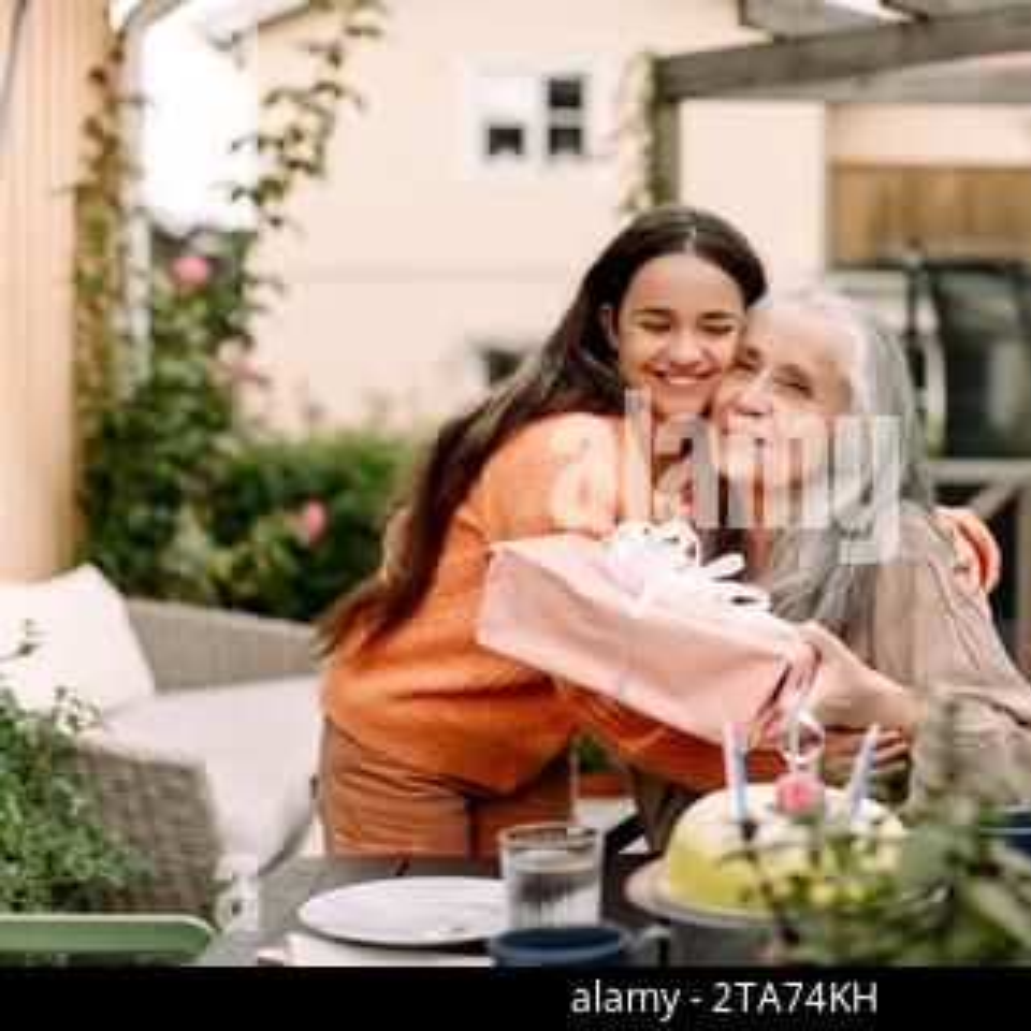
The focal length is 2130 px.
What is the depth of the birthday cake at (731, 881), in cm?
157.9
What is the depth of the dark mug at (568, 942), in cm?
150.5
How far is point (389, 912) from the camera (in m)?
1.96
